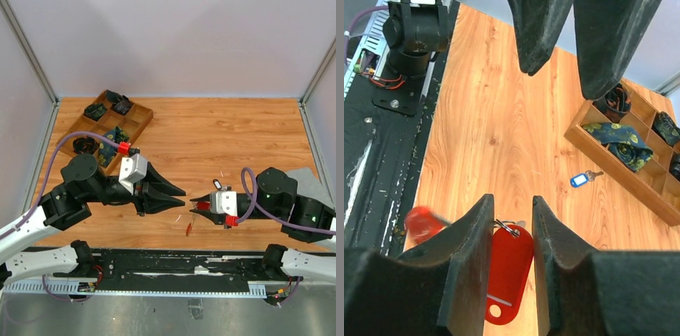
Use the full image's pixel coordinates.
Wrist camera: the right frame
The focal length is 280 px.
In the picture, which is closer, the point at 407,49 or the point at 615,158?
the point at 407,49

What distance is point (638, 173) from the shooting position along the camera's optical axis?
668mm

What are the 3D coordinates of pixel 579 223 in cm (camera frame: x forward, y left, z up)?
(55.2, -13.5, -11.0)

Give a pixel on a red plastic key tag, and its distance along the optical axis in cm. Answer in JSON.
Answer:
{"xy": [510, 276], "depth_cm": 13.2}

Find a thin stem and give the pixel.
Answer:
[421, 222]

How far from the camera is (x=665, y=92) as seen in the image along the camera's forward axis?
920 millimetres

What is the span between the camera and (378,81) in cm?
48.6

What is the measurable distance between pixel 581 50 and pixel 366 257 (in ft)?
0.345

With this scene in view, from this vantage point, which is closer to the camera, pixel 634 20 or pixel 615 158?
pixel 634 20

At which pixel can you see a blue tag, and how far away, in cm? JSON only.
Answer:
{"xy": [579, 180], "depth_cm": 59.2}

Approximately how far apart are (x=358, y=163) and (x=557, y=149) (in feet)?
1.227

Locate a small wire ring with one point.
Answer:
(506,227)

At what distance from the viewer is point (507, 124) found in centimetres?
57.4

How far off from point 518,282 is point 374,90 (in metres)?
0.458

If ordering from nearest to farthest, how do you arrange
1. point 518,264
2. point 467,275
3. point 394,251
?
1. point 467,275
2. point 518,264
3. point 394,251

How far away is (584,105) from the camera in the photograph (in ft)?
2.150

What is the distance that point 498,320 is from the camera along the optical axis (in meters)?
0.133

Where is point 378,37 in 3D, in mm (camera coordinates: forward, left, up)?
(526, 247, 241)

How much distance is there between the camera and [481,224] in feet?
0.343

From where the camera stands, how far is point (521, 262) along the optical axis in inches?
5.17

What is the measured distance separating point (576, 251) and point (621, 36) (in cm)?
7.0
